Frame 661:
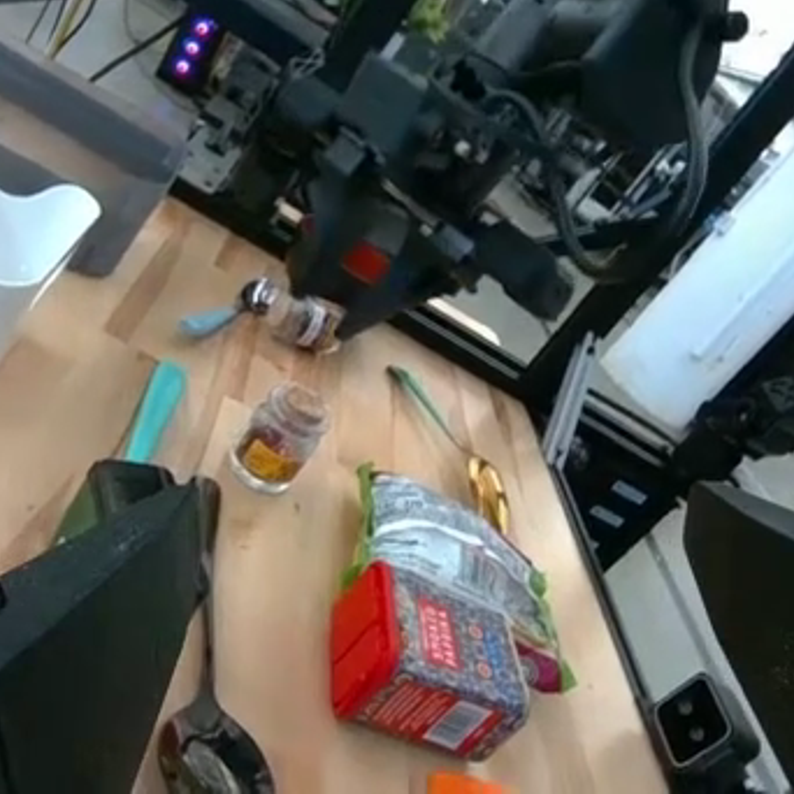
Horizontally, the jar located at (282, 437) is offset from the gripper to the left.
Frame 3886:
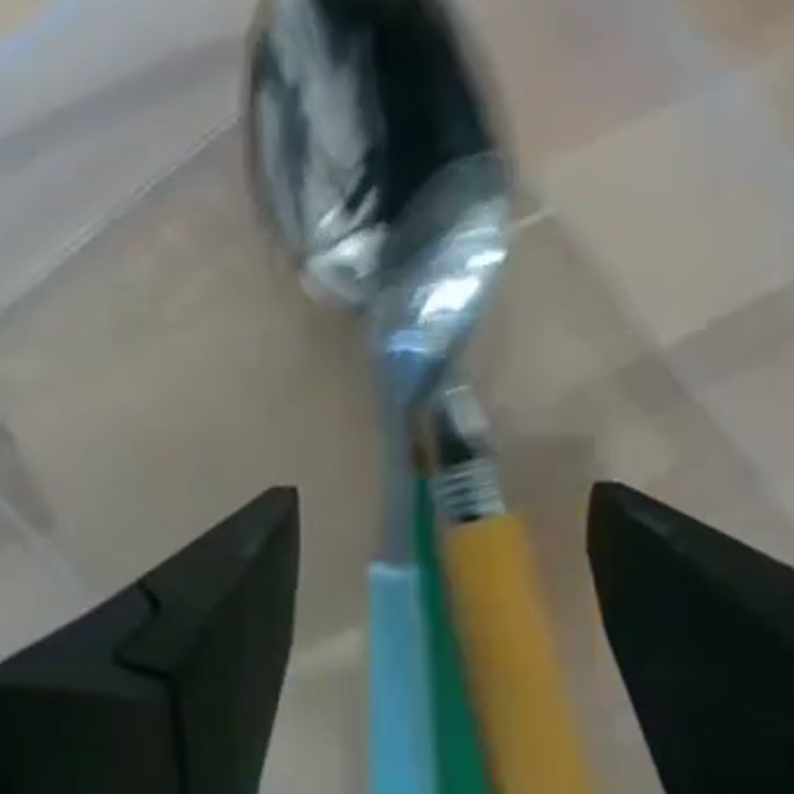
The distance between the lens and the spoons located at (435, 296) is 12.2cm.
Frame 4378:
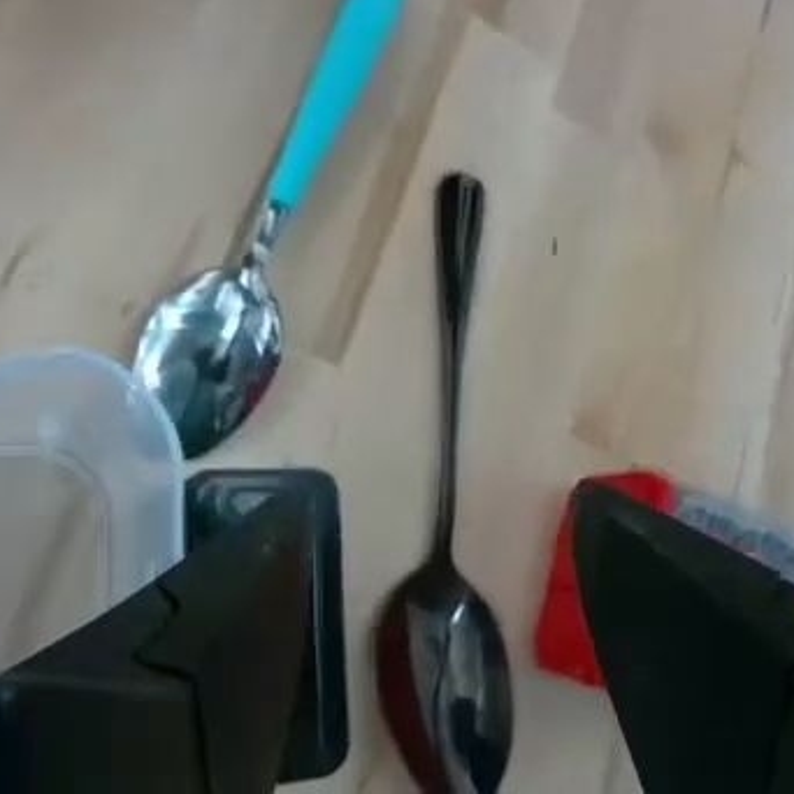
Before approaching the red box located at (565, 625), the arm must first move 4.8cm to the right and 9.5cm down.
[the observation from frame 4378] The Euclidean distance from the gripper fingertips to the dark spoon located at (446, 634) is 11.8cm.
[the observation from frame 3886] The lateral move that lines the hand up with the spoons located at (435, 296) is 0.1cm to the left.
